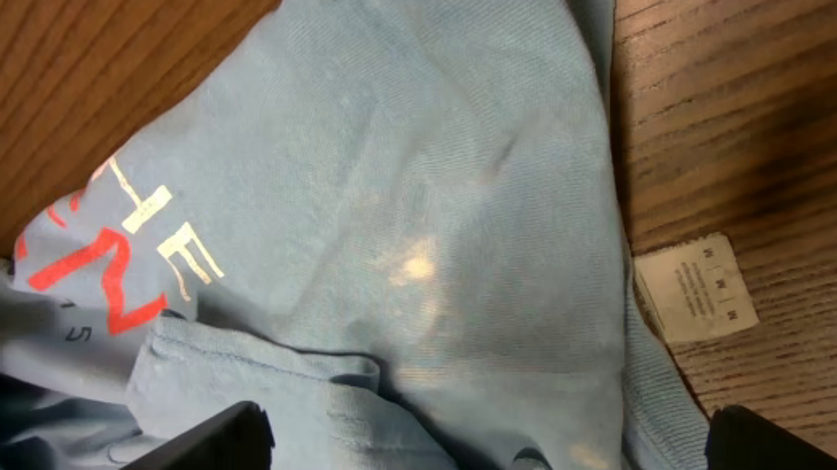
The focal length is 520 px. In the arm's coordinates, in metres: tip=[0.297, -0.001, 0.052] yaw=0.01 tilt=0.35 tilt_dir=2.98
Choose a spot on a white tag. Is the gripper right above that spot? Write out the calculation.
White tag: at (691, 284)
Where the gripper would land: (558, 297)
Gap right in the image ≈ 0.033 m
Gap up in the image ≈ 0.008 m
Image right, in the arm's axes = (cos(yaw), sin(yaw)) = (cos(0.01), sin(0.01)) = (1.000, 0.010)
Image up, in the arm's axes = (-sin(yaw), cos(yaw)) = (-0.010, 1.000)
Move = gap right × image right + gap up × image up = 0.033 × (1.000, 0.010) + 0.008 × (-0.010, 1.000) = (0.033, 0.008) m
Goal = tip + move = (0.297, -0.001) + (0.033, 0.008) = (0.330, 0.007) m
Distance to move = √(0.033² + 0.008²) = 0.034 m
Lined up (within 0.02 m)? 0.034 ≥ 0.02, so no
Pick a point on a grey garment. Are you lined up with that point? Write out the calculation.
Grey garment: at (358, 208)
Where the gripper would land: (558, 297)
Gap right in the image ≈ -0.065 m
Gap up in the image ≈ 0.018 m
Image right, in the arm's axes = (cos(yaw), sin(yaw)) = (cos(0.01), sin(0.01)) = (1.000, 0.010)
Image up, in the arm's axes = (-sin(yaw), cos(yaw)) = (-0.010, 1.000)
Move = gap right × image right + gap up × image up = -0.065 × (1.000, 0.010) + 0.018 × (-0.010, 1.000) = (-0.065, 0.017) m
Goal = tip + move = (0.297, -0.001) + (-0.065, 0.017) = (0.232, 0.016) m
Distance to move = √((-0.065)² + 0.017²) = 0.067 m
Lined up (within 0.02 m)? 0.067 ≥ 0.02, so no
